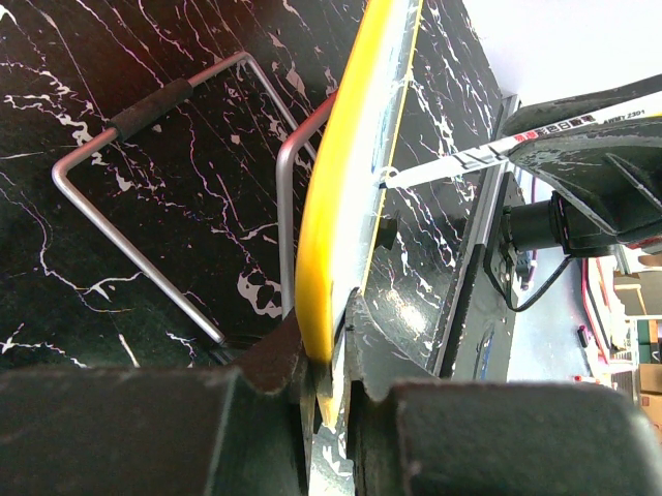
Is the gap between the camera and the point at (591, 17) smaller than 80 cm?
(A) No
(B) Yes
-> (B) Yes
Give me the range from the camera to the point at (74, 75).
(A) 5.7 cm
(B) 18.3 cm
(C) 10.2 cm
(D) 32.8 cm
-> (B) 18.3 cm
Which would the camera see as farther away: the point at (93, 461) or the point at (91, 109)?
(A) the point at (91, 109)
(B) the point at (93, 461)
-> (A) the point at (91, 109)
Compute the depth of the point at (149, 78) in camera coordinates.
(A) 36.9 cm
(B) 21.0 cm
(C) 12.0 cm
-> (B) 21.0 cm
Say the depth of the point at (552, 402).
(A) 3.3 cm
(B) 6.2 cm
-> (A) 3.3 cm
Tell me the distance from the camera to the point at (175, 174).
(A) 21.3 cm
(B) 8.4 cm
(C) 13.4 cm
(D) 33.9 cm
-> (A) 21.3 cm
